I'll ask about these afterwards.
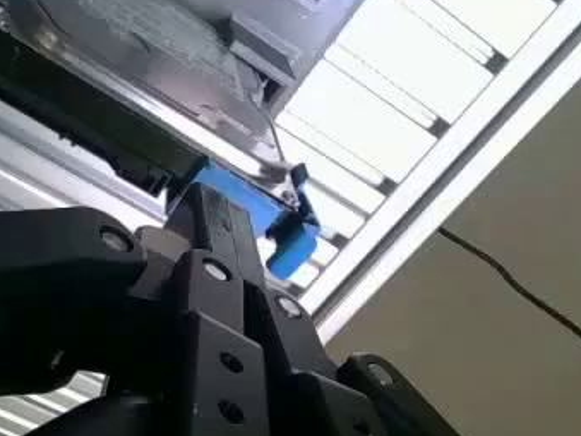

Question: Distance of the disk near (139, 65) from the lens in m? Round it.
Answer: ~0.19 m

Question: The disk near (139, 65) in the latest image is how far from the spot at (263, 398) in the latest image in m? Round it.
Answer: ~0.13 m

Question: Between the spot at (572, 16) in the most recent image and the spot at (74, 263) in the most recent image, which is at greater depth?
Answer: the spot at (572, 16) in the most recent image

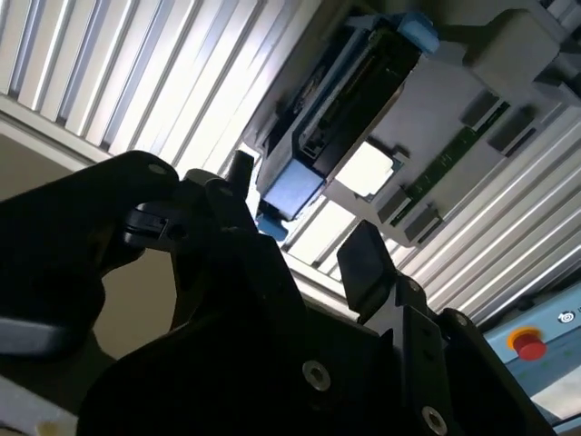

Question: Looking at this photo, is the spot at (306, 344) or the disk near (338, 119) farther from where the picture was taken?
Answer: the disk near (338, 119)

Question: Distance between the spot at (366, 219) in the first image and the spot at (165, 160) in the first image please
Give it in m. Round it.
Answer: ~0.21 m

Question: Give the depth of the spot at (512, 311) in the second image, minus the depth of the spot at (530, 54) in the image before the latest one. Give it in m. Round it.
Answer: 0.08 m

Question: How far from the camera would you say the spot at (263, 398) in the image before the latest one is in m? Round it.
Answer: ~0.09 m

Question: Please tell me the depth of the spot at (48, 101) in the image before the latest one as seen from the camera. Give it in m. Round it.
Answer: ~0.17 m

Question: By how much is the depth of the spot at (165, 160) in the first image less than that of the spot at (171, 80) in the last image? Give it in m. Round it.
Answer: 0.11 m

